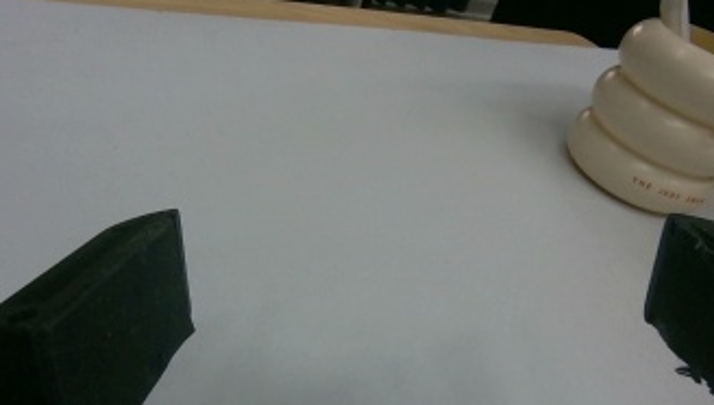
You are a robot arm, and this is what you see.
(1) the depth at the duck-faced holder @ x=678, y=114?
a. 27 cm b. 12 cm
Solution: a
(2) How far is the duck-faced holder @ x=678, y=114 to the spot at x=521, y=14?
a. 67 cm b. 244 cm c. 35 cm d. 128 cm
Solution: d
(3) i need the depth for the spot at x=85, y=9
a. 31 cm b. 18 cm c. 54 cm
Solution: a
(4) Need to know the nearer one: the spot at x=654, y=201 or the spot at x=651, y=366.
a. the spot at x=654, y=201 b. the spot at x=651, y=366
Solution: b
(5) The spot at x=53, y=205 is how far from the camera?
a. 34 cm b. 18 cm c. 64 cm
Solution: b
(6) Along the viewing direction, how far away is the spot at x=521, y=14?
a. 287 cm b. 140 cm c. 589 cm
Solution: b
